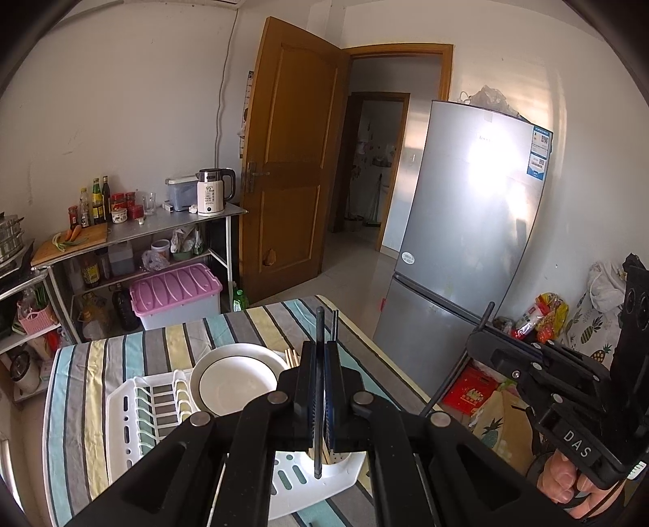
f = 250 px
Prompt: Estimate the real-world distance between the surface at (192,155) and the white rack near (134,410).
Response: around 5.0 ft

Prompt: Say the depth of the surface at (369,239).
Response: around 11.2 ft

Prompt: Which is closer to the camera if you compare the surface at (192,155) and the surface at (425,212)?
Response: the surface at (425,212)

